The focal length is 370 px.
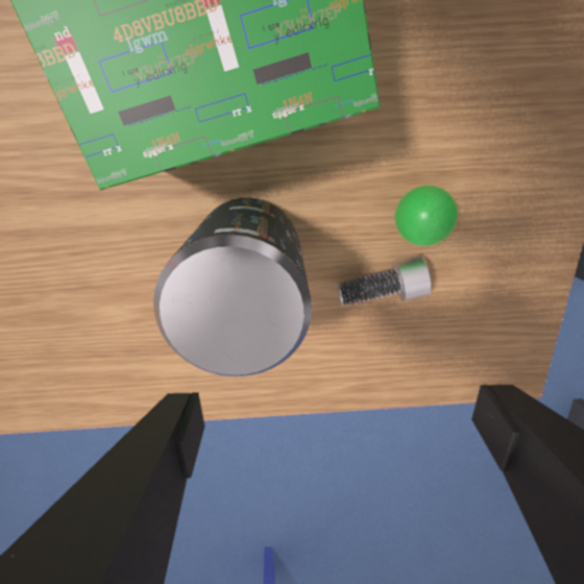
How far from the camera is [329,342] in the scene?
305 mm

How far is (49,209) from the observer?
254mm

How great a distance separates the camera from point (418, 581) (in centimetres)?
186.2

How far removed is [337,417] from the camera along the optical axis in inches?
55.86

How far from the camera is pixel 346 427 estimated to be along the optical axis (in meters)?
1.44

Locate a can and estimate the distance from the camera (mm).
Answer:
(236,291), 164 mm

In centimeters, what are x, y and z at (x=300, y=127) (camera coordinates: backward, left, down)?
(-15.2, -0.4, -6.8)

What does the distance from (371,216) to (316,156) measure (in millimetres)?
58

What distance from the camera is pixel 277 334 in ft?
0.57

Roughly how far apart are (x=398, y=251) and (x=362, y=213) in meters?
0.04

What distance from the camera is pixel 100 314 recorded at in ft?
0.94

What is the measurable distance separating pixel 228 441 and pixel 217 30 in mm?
1497

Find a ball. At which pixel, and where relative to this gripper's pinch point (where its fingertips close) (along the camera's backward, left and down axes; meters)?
(426,215), offset (-0.131, -0.071, -0.077)

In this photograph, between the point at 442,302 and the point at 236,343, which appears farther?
the point at 442,302

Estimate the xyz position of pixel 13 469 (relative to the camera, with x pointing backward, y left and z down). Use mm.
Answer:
(-1466, 1116, 712)

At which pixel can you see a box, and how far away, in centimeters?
(197, 74), 14.3 centimeters

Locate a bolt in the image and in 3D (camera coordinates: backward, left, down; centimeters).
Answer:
[398,280], at (-25.9, -7.6, -0.8)

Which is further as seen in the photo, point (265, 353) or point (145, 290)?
point (145, 290)

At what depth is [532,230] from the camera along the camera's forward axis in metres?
0.27

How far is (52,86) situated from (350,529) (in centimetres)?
196.8
